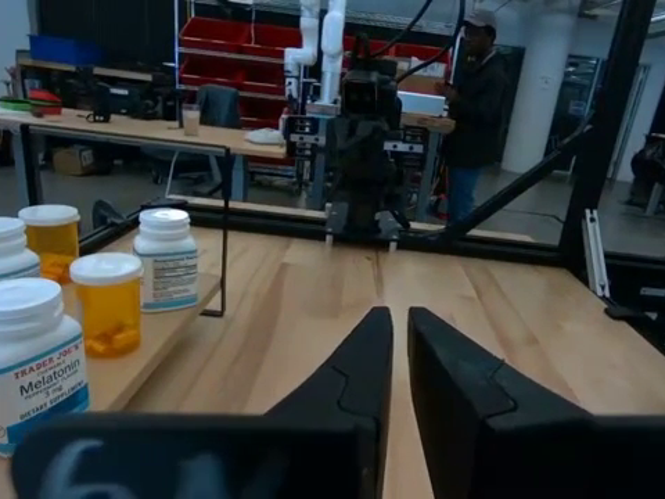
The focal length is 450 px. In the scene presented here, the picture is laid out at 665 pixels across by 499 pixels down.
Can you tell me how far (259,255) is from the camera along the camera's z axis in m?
0.68

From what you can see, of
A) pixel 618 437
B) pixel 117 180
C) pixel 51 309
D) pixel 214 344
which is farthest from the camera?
pixel 117 180

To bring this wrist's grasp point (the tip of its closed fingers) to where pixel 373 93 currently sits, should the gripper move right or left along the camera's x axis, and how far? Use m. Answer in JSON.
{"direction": "right", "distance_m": 0.034}

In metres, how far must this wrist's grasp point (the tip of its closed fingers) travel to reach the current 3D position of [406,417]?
0.29

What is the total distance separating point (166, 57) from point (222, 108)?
1.07 meters

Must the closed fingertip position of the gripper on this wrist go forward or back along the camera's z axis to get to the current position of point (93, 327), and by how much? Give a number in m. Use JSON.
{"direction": "forward", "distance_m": 0.217}

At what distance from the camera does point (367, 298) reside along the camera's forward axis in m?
0.57

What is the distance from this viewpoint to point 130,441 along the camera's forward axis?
3.5 centimetres

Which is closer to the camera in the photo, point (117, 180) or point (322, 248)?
point (322, 248)

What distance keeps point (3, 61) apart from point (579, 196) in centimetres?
461.3

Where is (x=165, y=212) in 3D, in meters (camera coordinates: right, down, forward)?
(-0.143, -0.031, 0.396)

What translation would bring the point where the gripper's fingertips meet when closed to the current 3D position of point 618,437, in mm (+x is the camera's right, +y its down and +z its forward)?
(5, -5, -75)

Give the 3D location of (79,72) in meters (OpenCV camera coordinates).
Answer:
(-1.289, -0.904, 2.387)

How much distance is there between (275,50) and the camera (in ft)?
12.82

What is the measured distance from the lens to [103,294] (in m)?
0.31

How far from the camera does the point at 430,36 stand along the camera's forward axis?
393.3 centimetres

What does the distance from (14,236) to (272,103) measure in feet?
11.81

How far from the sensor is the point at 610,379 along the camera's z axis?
44.0 centimetres

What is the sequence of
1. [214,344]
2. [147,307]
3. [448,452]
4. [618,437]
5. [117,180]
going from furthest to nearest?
[117,180], [214,344], [147,307], [448,452], [618,437]

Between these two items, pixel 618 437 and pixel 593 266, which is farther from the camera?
pixel 593 266

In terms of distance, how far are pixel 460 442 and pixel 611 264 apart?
80.0 cm

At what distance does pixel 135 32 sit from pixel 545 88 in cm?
382.8

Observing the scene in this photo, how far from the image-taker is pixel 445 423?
75 millimetres

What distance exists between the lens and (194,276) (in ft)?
1.36

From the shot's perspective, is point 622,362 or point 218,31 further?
point 218,31

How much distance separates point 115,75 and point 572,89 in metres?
4.15

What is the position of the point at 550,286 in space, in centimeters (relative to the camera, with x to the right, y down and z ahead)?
(33.9, 5.7, 67.3)
